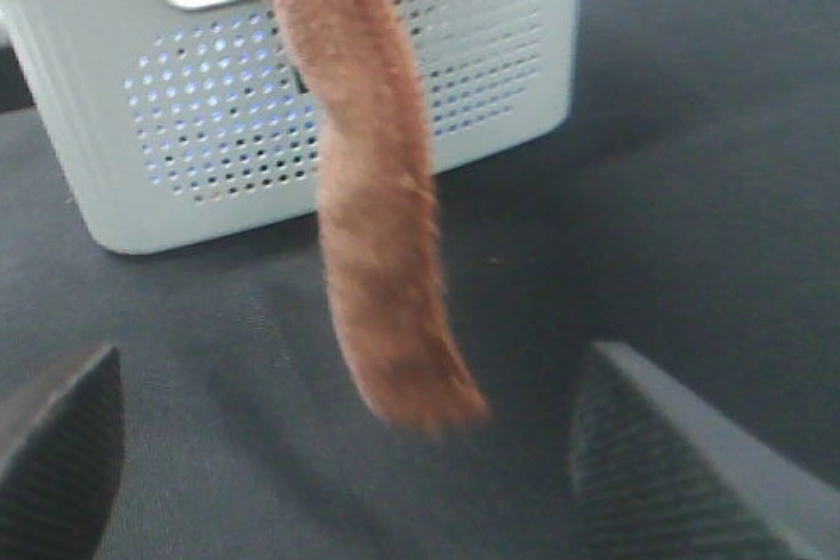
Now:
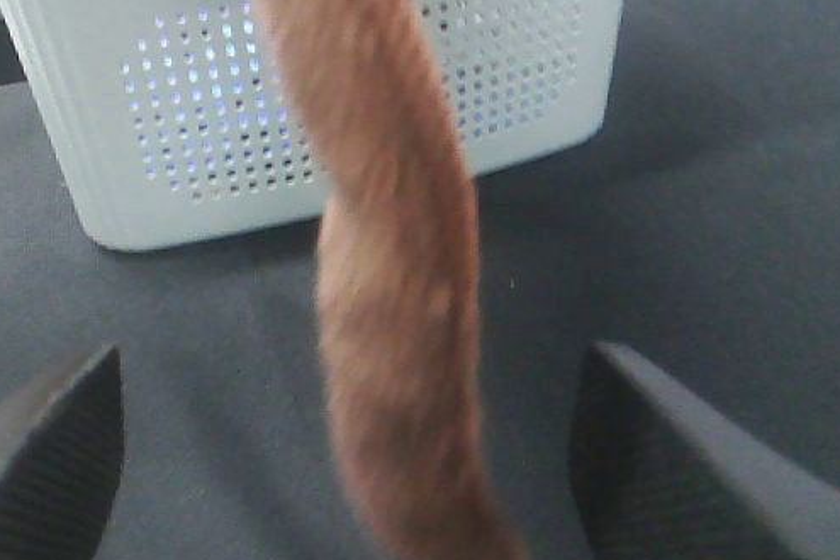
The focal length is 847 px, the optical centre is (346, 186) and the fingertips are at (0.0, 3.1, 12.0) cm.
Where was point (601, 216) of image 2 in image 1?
[572, 196]
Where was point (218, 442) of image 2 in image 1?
[235, 413]
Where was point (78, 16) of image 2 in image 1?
[83, 37]
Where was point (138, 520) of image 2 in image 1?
[169, 484]
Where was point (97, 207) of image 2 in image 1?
[106, 215]
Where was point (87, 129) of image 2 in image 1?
[95, 140]
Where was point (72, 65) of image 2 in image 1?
[79, 81]
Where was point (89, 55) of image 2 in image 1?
[93, 73]
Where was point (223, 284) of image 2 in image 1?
[228, 278]
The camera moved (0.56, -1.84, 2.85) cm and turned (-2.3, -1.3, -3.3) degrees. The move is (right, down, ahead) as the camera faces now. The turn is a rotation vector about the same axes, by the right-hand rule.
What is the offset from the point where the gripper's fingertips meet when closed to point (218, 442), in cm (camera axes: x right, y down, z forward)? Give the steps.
Match in image 1: (235, 413)
Lens distortion: small
Without the rotation = (235, 413) rotated by (2.3, 1.3, 3.3) degrees = (244, 370)
Shift in y = 370 - 442 = -72 px
Pixels from centre = 370 - 186 = 184 px
Depth = (focal length * move down - pixels from centre * move ahead) / shift = (847 * (-1.84) - 184 * 2.85) / (-72) = (-1558.48 - 524.4) / (-72) = -2082.88 / (-72) = 28.9 cm
Right of the camera = (x - centre x) * depth / focal length = (218 - 346) * 28.9 / 847 = -4.4 cm
Down from the camera = (y - centre y) * depth / focal length = (442 - 186) * 28.9 / 847 = 8.7 cm
Offset = (right, down, depth) - fingertips = (-4.4, 8.7, 28.9) - (0.0, 3.1, 12.0) = (-4.4, 5.6, 16.9) cm
Between the fingers? no
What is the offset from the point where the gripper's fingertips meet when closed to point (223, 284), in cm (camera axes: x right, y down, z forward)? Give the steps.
Match in image 1: (228, 278)
Lens distortion: small
Without the rotation = (228, 278) rotated by (2.3, 1.3, 3.3) degrees = (244, 237)
Shift in y = 237 - 284 = -47 px
Pixels from centre = 237 - 186 = 51 px
Depth = (focal length * move down - pixels from centre * move ahead) / shift = (847 * (-1.84) - 51 * 2.85) / (-47) = (-1558.48 - 145.35) / (-47) = -1703.83 / (-47) = 36.3 cm
Right of the camera = (x - centre x) * depth / focal length = (223 - 346) * 36.3 / 847 = -5.3 cm
Down from the camera = (y - centre y) * depth / focal length = (284 - 186) * 36.3 / 847 = 4.2 cm
Offset = (right, down, depth) - fingertips = (-5.3, 4.2, 36.3) - (0.0, 3.1, 12.0) = (-5.3, 1.1, 24.3) cm
Between the fingers? no
